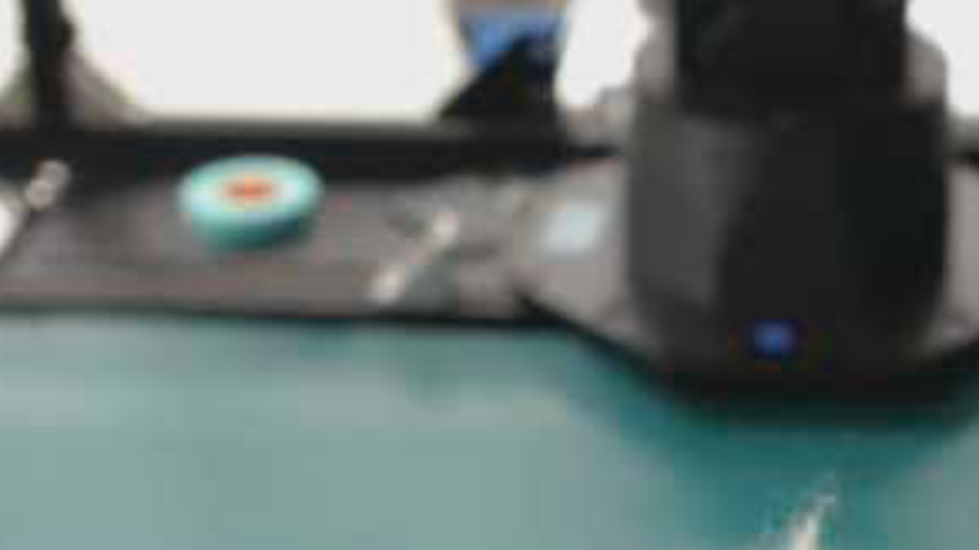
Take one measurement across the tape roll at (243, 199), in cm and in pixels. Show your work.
Physical size ~ 5.5 cm
Edges: (179, 202), (320, 202)
Apparent size = 320 - 179 = 141 px
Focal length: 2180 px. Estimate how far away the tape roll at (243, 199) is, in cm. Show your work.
Distance from the camera = focal length * physical size / apparent size = 2180 * 5.5 / 141 = 85.0 cm
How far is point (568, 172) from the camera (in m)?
0.896
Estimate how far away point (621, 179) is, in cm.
81.2
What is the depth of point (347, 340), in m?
0.797
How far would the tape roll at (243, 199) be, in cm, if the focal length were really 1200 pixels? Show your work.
Distance from the camera = focal length * physical size / apparent size = 1200 * 5.5 / 141 = 46.8 cm
